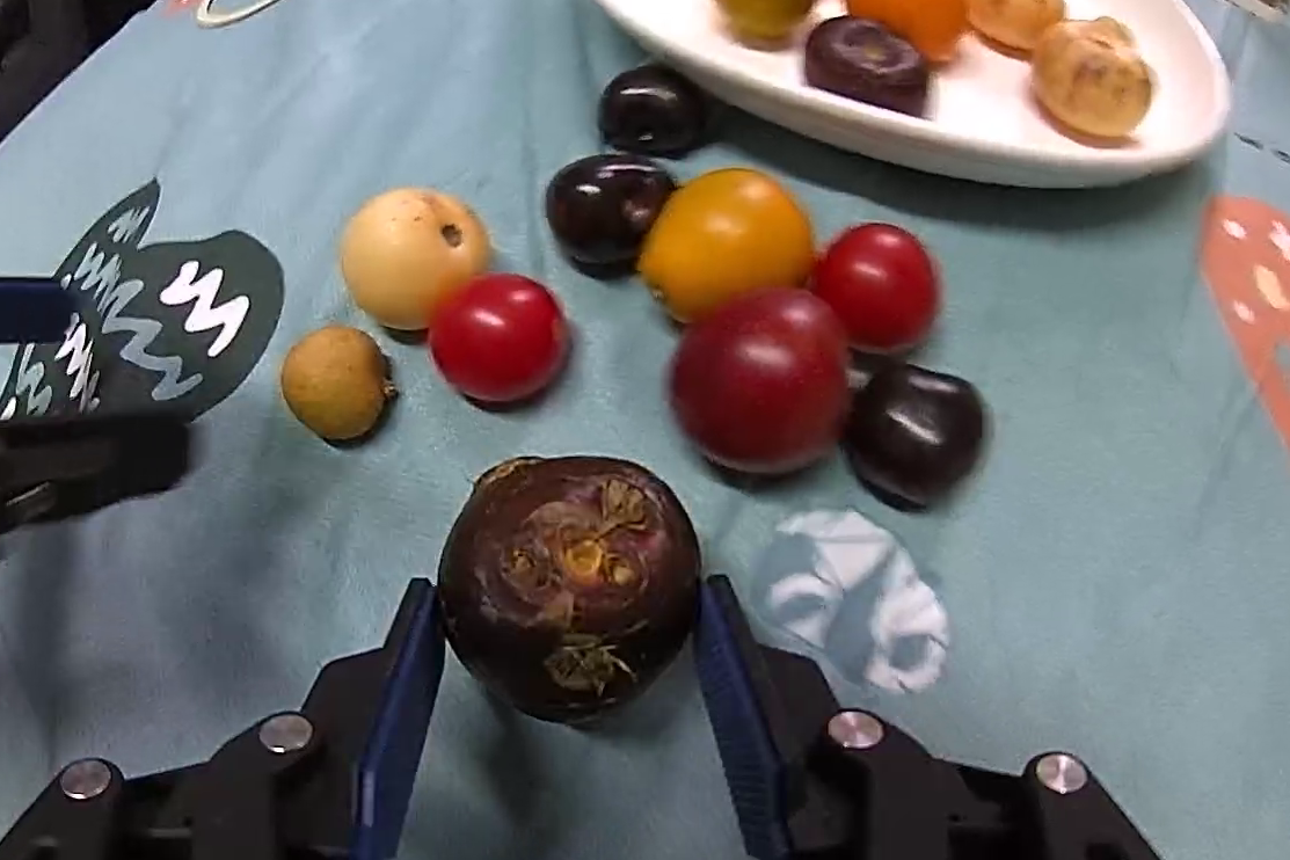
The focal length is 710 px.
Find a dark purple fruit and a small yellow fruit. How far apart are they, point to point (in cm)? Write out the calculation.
Dark purple fruit: at (567, 582), depth ≈ 10.7 cm
Small yellow fruit: at (335, 378), depth ≈ 16.1 cm
Gap in the image plane ≈ 6.5 cm
Depth gap = 16.1 - 10.7 = 5.4 cm
Straight-line distance = sqrt(gap in the image plane^2 + depth gap^2) = sqrt(6.5^2 + 5.4^2) = 8.5 cm
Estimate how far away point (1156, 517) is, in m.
0.128
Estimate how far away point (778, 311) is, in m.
0.132
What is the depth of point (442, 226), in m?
0.171
